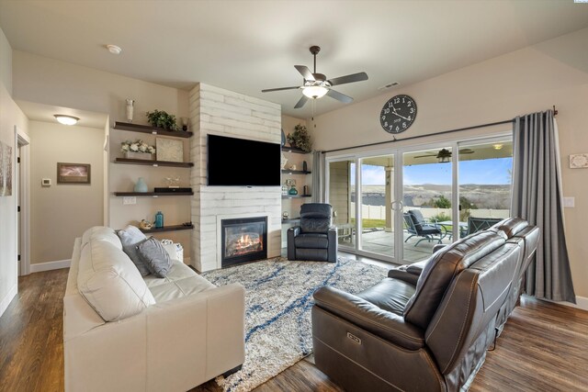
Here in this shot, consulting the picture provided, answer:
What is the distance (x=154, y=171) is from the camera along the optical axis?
13.7ft

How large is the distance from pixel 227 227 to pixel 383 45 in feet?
11.5

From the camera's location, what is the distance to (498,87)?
3.40m

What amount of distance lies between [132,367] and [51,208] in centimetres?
438

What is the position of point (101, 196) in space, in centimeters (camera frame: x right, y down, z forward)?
(-355, 2, 475)

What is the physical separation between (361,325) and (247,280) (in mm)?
2518

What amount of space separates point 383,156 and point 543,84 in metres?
2.28

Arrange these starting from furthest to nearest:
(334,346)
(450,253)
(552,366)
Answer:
(552,366)
(334,346)
(450,253)

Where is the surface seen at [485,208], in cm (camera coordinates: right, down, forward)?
(272, 18, 366)

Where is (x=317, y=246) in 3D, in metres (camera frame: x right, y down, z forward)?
(0.42, 0.90, 4.59)

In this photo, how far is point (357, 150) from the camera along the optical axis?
511 cm

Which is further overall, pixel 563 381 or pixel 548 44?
pixel 548 44

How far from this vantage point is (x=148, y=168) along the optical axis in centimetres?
413

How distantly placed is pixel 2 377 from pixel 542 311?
4831 mm

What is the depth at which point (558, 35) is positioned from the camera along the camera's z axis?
9.58ft

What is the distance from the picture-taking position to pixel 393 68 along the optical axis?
369 centimetres

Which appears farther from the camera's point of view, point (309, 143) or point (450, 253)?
point (309, 143)

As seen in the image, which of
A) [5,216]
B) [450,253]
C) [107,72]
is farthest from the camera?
[107,72]

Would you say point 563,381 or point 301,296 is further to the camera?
point 301,296

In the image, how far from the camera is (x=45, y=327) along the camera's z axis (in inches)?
97.5

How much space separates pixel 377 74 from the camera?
3.88 meters

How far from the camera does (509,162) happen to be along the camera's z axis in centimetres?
346

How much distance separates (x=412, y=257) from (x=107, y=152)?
16.9 ft
